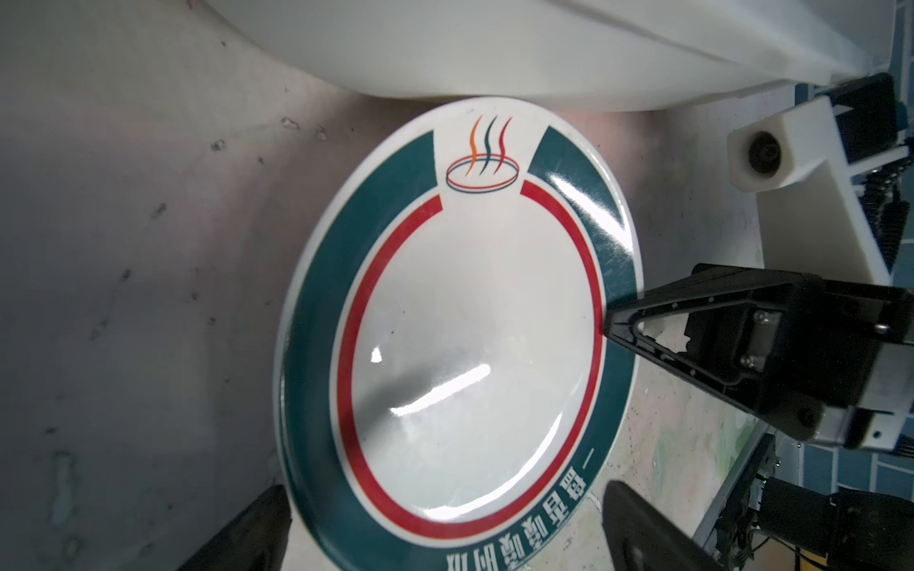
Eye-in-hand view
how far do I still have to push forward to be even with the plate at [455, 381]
45 mm

